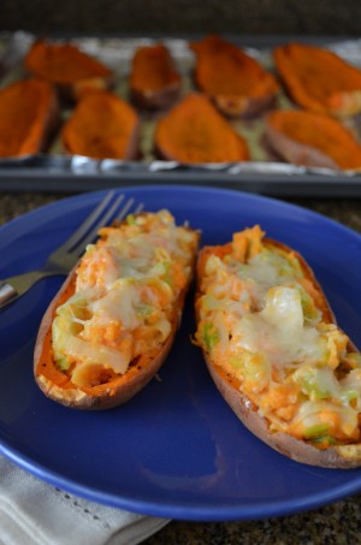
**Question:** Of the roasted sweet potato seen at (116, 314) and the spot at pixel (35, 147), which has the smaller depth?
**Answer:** The roasted sweet potato seen at (116, 314)

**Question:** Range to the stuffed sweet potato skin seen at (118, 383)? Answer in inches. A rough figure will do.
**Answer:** 22 inches

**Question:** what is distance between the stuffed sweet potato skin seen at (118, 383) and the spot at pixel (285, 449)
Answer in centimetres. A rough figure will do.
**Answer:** 10 centimetres

